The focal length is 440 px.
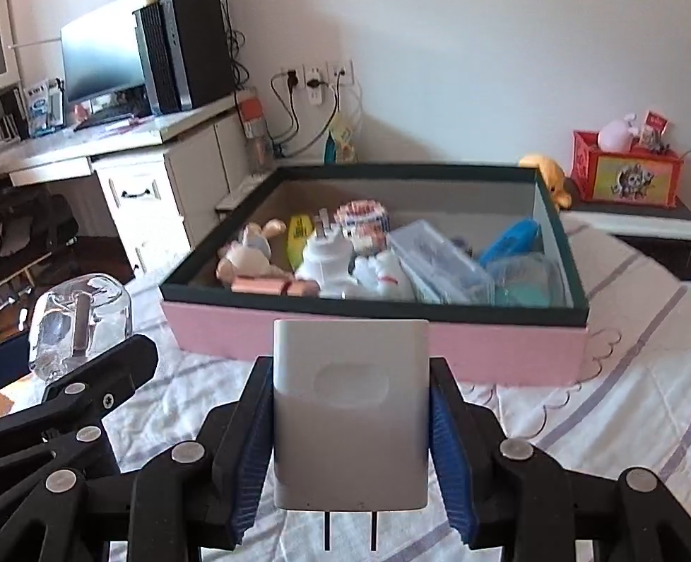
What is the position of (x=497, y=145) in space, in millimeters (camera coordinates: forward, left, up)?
(1306, -492, 434)

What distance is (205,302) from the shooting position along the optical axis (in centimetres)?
27.8

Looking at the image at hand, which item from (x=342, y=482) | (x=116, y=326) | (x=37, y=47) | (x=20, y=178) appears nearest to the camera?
(x=342, y=482)

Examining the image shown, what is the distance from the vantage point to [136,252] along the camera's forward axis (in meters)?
1.269

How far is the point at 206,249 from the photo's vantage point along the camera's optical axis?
33.7cm

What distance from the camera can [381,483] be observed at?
98mm

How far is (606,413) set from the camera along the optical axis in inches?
8.32

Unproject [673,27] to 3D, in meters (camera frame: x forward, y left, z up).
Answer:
(0.895, -1.034, 0.781)

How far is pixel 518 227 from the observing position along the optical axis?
0.363 metres

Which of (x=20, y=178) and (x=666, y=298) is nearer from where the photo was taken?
(x=666, y=298)

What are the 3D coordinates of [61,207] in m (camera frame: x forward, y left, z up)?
(1.566, 1.219, 0.302)

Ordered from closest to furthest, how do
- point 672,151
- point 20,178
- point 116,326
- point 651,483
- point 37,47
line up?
point 651,483 < point 116,326 < point 672,151 < point 20,178 < point 37,47

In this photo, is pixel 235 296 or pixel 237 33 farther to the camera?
pixel 237 33

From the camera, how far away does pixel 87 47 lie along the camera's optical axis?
51.43 inches

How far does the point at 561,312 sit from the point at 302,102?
135.3 centimetres

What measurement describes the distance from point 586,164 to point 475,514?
50.40 inches

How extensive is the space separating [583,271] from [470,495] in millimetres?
316

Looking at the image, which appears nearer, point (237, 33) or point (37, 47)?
point (237, 33)

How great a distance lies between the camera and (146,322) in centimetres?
33.9

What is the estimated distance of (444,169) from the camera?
41.7 cm

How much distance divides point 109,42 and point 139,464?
1.639 meters

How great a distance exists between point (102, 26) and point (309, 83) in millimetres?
863

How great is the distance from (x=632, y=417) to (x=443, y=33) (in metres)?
1.275
